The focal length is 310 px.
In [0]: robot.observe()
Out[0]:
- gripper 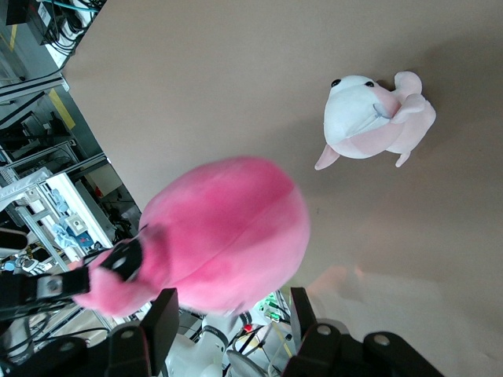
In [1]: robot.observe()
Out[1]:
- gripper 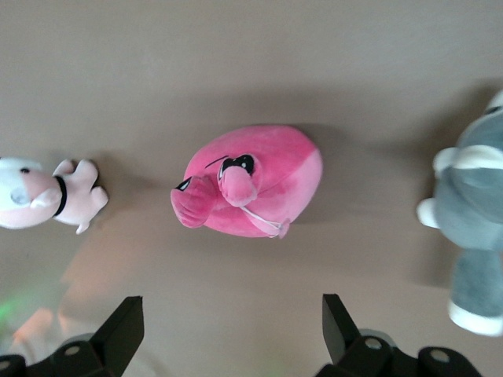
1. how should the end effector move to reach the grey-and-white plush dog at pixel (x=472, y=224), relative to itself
Move 0.247 m to the right, 0.004 m up and 0.158 m forward.
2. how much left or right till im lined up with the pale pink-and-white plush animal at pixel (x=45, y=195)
0.292 m to the left or so.
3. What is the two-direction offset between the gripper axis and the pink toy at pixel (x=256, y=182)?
Shift 0.014 m to the right and 0.051 m up.
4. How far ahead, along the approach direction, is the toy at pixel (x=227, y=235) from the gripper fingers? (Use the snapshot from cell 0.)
About 0.174 m along the axis.
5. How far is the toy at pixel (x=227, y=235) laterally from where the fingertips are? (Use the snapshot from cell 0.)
0.016 m to the left or so.
